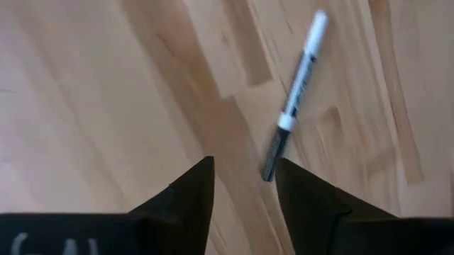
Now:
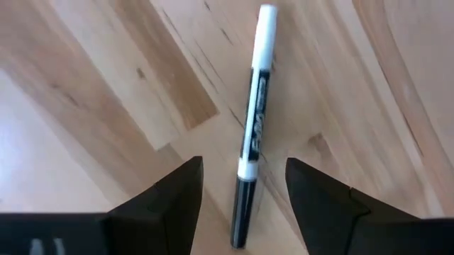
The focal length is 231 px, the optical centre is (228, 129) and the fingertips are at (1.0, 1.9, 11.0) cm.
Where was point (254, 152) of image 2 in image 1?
[295, 109]
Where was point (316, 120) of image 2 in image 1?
[337, 97]
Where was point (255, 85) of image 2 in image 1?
[305, 63]
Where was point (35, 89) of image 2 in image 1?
[146, 37]
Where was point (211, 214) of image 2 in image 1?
[251, 155]
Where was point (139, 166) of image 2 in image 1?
[208, 109]
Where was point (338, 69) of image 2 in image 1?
[356, 65]
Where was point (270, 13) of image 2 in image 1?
[322, 19]
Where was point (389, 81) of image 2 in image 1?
[386, 78]
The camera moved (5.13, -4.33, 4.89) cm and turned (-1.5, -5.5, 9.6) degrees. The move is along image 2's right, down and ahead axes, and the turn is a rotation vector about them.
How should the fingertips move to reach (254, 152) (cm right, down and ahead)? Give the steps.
Match in image 1: (295, 109)
Lens distortion: small
Corrected for the turn = (295, 109) rotated by (1.5, 5.5, -9.6) degrees = (315, 89)
Shift in y = 89 − 152 = -63 px
Pixels from centre = 89 − 129 = -40 px
Depth = (focal length × move down − pixels from centre × move ahead) ÷ shift = (231 × (-4.33) − (-40) × 4.89) ÷ (-63) = (-1000.23 − (-195.6)) ÷ (-63) = -804.63 ÷ (-63) = 12.8 cm
Right of the camera = (x − centre x) × depth ÷ focal length = (254 − 228) × 12.8 ÷ 231 = 1.4 cm
Down from the camera = (y − centre y) × depth ÷ focal length = (152 − 129) × 12.8 ÷ 231 = 1.3 cm
From the fingertips = (right, down, depth) − fingertips = (1.4, 1.3, 12.8) − (1.0, 1.9, 11.0) = (0.4, -0.6, 1.8) cm
Between the fingers? no
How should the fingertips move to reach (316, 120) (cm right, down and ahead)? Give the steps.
Match in image 1: (337, 97)
Lens distortion: small
Corrected for the turn = (337, 97) rotated by (1.5, 5.5, -9.6) degrees = (358, 68)
Shift in y = 68 − 120 = -52 px
Pixels from centre = 68 − 129 = -61 px
Depth = (focal length × move down − pixels from centre × move ahead) ÷ shift = (231 × (-4.33) − (-61) × 4.89) ÷ (-52) = (-1000.23 − (-298.29)) ÷ (-52) = -701.94 ÷ (-52) = 13.5 cm
Right of the camera = (x − centre x) × depth ÷ focal length = (316 − 228) × 13.5 ÷ 231 = 5.1 cm
Down from the camera = (y − centre y) × depth ÷ focal length = (120 − 129) × 13.5 ÷ 231 = -0.5 cm
From the fingertips = (right, down, depth) − fingertips = (5.1, -0.5, 13.5) − (1.0, 1.9, 11.0) = (4.1, -2.4, 2.5) cm
Between the fingers? no
